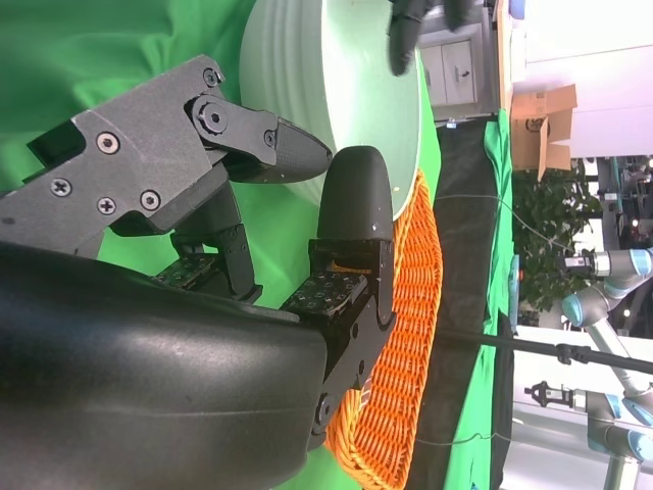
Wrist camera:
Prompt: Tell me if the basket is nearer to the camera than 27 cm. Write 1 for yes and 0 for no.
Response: 0

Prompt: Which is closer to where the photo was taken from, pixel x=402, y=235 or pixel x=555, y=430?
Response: Pixel x=402, y=235.

